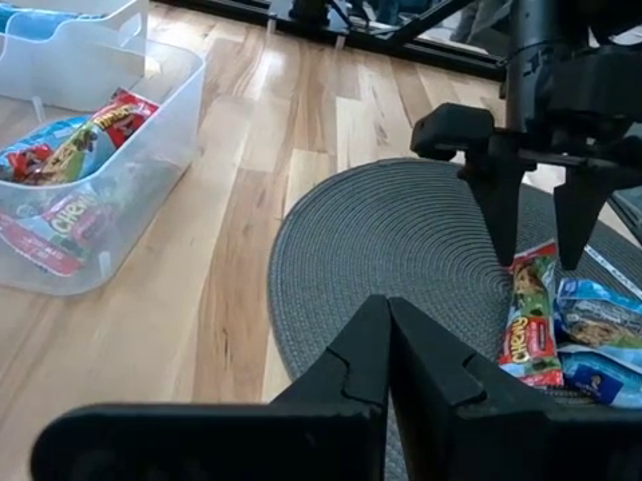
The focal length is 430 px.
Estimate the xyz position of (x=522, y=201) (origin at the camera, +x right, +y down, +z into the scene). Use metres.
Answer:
(0.207, -0.041, 0.430)

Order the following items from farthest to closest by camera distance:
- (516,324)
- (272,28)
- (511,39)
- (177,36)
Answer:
(272,28) > (177,36) > (511,39) > (516,324)

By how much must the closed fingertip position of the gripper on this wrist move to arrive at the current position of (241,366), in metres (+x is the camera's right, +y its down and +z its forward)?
(-0.062, 0.049, 0.131)

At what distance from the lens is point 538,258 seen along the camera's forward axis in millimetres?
312

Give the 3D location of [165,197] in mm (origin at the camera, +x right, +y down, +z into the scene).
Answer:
(-116, -33, 335)

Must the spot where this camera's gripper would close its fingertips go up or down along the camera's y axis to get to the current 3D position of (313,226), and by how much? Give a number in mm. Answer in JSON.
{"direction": "up", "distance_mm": 31}

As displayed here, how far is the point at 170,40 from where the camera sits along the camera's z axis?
56.3 cm

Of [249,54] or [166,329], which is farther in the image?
[249,54]

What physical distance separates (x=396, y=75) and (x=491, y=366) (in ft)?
2.08

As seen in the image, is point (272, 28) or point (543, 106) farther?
point (272, 28)

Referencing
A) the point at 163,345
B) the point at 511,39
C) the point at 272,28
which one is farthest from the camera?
the point at 272,28

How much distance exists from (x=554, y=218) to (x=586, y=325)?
0.16 m

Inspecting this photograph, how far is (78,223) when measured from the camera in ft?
0.75

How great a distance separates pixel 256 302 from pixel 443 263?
150 millimetres

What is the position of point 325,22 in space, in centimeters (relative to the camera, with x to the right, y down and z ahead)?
(0.8, -34.3, 68.0)

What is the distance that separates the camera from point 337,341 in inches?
3.05

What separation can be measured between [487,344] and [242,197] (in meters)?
0.21

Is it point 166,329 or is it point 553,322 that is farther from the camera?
point 553,322

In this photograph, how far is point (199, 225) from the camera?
31.9 centimetres

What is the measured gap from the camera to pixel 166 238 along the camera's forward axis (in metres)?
0.30

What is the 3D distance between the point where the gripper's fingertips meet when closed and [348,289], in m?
0.19

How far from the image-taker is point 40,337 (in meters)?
0.23

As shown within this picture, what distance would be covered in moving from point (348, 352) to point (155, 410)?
0.136 feet

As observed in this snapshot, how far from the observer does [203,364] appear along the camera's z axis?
237 mm

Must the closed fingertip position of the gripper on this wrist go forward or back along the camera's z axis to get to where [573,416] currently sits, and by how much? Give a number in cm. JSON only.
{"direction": "back", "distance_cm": 7.5}

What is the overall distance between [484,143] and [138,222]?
238mm

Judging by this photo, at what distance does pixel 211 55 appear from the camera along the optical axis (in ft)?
1.83
